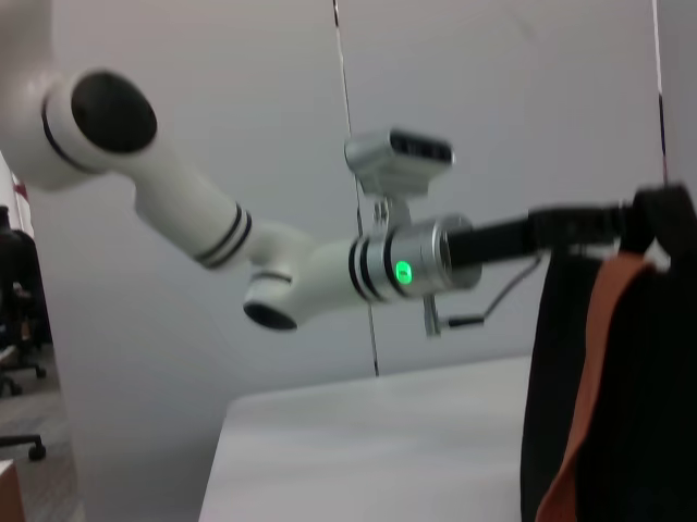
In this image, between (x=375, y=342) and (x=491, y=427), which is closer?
(x=491, y=427)

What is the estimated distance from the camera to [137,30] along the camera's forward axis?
0.798 metres

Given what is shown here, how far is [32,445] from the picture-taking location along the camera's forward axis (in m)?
2.430

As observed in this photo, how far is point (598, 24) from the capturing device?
2.745ft

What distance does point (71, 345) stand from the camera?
0.848m

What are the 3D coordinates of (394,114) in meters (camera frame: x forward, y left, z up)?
(0.831, -0.049, 0.187)

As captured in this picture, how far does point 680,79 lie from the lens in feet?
2.676

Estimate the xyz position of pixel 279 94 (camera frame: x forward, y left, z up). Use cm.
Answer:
(81.7, 9.5, 20.9)

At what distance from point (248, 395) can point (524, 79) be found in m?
0.538

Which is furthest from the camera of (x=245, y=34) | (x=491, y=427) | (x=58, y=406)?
(x=58, y=406)

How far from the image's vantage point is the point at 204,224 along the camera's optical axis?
0.530 meters

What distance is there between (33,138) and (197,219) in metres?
0.128

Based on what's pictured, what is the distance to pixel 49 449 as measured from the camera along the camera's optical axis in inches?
96.16

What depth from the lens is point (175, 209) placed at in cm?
51.8

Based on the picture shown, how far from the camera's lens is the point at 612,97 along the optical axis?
33.40 inches

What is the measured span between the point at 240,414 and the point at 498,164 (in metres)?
0.450

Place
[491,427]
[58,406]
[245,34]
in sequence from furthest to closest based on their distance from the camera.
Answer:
[58,406], [245,34], [491,427]

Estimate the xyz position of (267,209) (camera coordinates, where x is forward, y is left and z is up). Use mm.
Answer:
(833, 112, 68)

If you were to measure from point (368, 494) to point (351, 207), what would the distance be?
1.252ft

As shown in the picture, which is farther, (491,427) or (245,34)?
(245,34)

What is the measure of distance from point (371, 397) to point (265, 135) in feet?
1.145

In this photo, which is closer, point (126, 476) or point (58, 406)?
point (126, 476)

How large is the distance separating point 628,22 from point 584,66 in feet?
0.255
